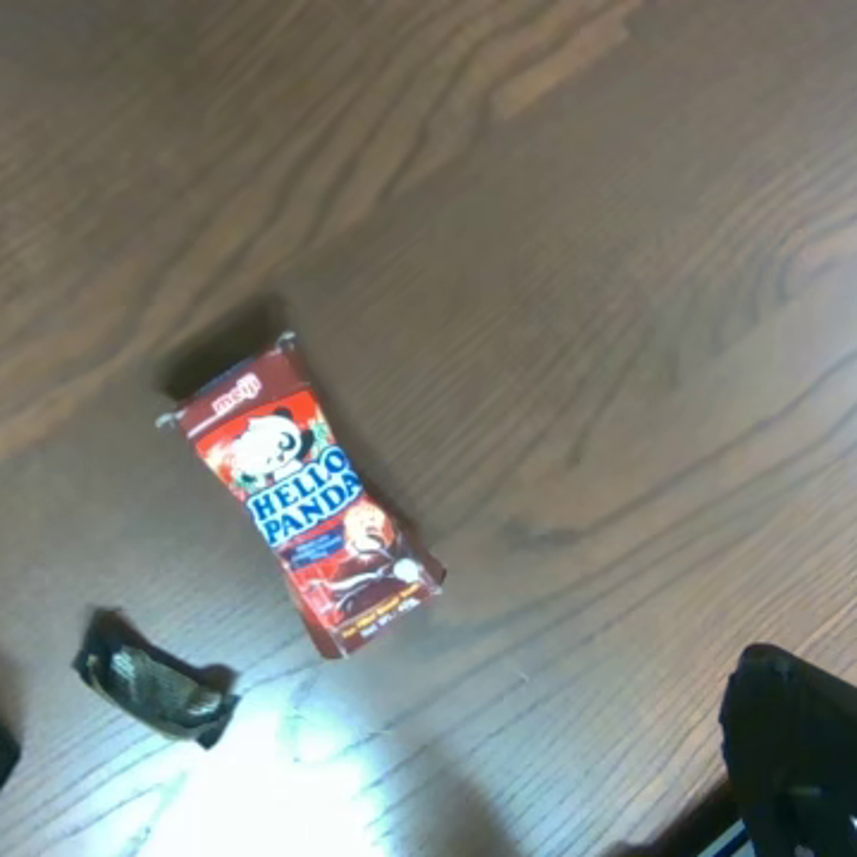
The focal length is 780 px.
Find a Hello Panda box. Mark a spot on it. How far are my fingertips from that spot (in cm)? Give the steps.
Where the fingertips would meet: pixel (342, 710), depth ≈ 9.5 cm
Hello Panda box: pixel (364, 574), depth ≈ 36.4 cm
Ahead = object depth − fingertip depth = 36.4 − 9.5 = 26.9 cm
Right of the fingertips ≈ 1.0 cm
Down from the fingertips ≈ 3.5 cm
Total distance = √(ahead² + right² + down²) = √(26.9² + 1.0² + 3.5²) = 27.1 cm
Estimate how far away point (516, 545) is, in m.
0.42
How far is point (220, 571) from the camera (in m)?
0.40
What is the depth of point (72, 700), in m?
0.39
